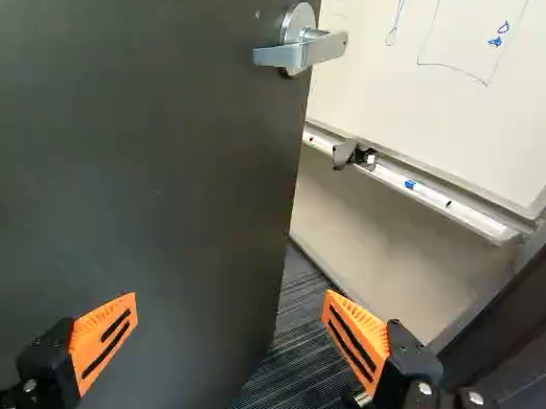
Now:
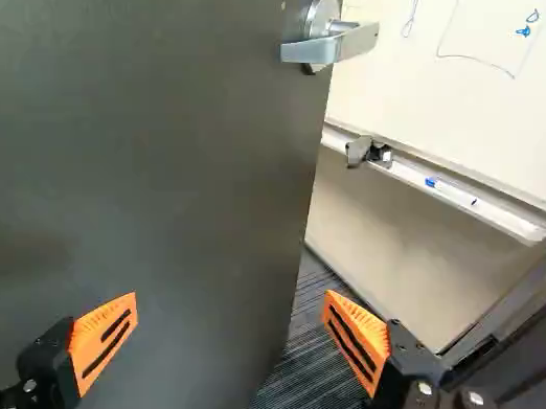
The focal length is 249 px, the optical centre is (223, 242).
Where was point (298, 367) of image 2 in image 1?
[282, 363]
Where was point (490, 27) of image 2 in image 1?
[465, 38]
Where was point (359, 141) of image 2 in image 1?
[345, 144]
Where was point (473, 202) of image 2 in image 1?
[447, 203]
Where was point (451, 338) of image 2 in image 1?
[434, 335]
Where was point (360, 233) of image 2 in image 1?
[346, 234]
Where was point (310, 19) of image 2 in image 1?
[284, 27]
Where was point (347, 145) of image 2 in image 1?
[334, 148]
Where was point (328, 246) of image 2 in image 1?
[317, 246]
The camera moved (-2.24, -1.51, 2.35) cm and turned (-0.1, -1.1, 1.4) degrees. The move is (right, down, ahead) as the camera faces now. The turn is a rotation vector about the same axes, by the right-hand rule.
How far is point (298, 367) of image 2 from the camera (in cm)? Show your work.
Same point in image 1: (282, 363)
Lens distortion: small
With the camera's turn undone = (282, 363) rotated by (0.1, 1.1, -1.4) degrees = (290, 362)
Parallax in x = 290 − 298 = -8 px, too small to triangulate
Depth ≈ 99.0 cm
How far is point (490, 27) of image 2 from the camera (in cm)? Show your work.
Same point in image 1: (465, 38)
Lens distortion: too large to triangulate
Depth ≈ 45.7 cm
